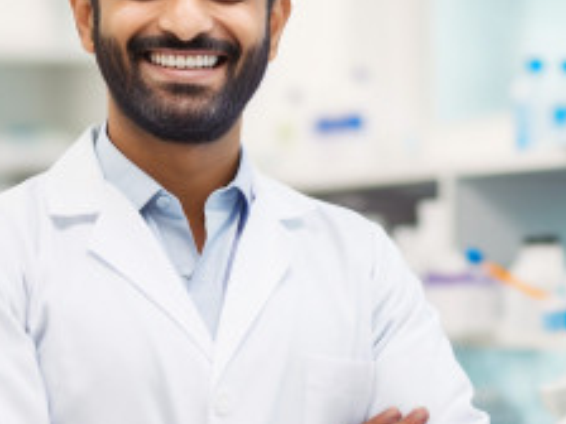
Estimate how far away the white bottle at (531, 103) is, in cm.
329.1
